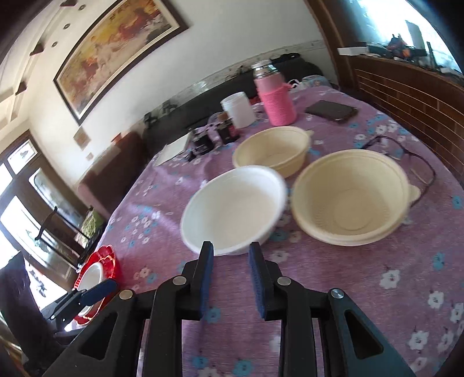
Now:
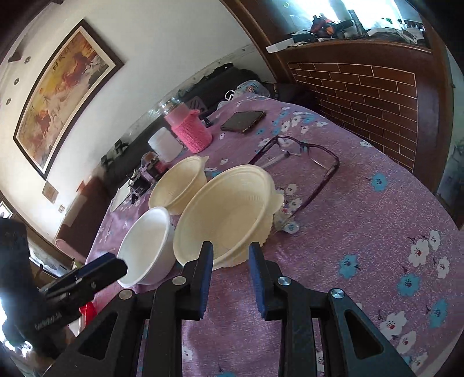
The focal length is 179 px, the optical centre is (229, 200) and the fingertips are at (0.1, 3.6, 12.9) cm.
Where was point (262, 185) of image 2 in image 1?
[391, 174]
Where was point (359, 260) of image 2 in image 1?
[444, 258]
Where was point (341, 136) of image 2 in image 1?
[430, 155]
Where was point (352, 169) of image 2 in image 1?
[440, 186]
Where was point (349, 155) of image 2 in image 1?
[439, 173]
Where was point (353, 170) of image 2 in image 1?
[441, 187]
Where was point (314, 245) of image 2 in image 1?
[417, 239]
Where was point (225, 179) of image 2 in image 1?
[345, 158]
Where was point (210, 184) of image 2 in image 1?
[328, 158]
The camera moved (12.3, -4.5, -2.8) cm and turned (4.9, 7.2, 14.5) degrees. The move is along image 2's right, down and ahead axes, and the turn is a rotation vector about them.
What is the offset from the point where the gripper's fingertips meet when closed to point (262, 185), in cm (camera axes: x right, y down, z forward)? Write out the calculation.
Same point in image 1: (391, 174)
Lens distortion: too large to triangulate
Depth by eye ≈ 19.9 cm
Right of the camera = (x − centre x) × depth ÷ focal length = (262 − 229) × 19.9 ÷ 179 = 3.7 cm
Down from the camera = (y − centre y) × depth ÷ focal length = (185 − 200) × 19.9 ÷ 179 = -1.7 cm
Offset = (right, down, depth) − fingertips = (3.7, -1.7, 19.9) − (0.1, 3.6, 12.9) = (3.6, -5.3, 7.0) cm
If I closed now, would that point be between the fingertips? no
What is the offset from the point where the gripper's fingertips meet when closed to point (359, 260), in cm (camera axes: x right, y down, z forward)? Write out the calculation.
Same point in image 1: (444, 258)
Lens distortion: too large to triangulate
Depth by eye ≈ 12.8 cm
Right of the camera ≈ 12.3 cm
Down from the camera ≈ 5.7 cm
Offset = (right, down, depth) − fingertips = (12.3, 5.7, 12.8) − (0.1, 3.6, 12.9) = (12.2, 2.1, -0.1) cm
If I closed now, would that point be between the fingertips? no
